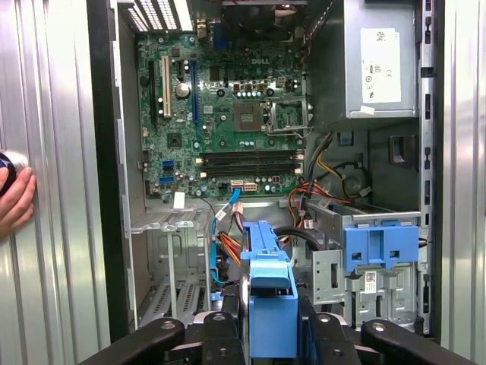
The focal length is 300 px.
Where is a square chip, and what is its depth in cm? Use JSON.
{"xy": [247, 119], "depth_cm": 45.2}
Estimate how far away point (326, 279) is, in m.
0.328
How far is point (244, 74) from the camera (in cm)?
44.8
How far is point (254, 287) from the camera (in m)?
0.131
